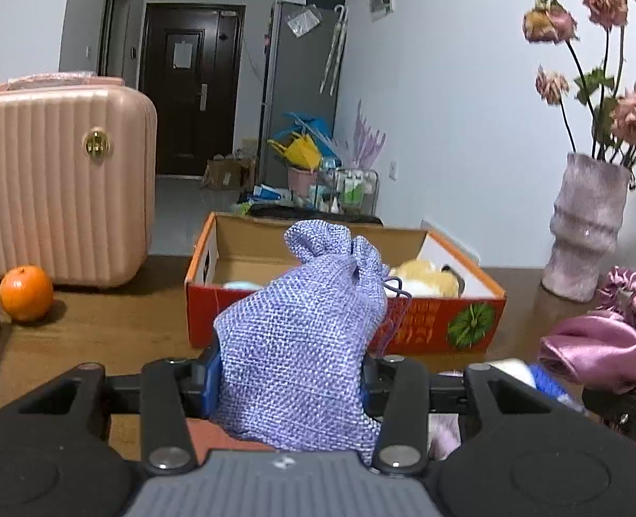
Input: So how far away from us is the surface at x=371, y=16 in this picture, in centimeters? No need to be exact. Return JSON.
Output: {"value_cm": 212}
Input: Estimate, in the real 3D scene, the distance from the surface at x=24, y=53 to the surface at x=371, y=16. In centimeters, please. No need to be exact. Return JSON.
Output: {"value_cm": 229}
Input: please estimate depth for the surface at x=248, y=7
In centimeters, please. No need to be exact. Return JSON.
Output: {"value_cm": 388}
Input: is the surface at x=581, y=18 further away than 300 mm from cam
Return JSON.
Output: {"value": true}
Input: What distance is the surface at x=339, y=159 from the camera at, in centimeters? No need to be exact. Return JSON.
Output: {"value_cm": 233}
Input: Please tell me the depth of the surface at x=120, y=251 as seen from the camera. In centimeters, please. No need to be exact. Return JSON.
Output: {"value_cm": 40}
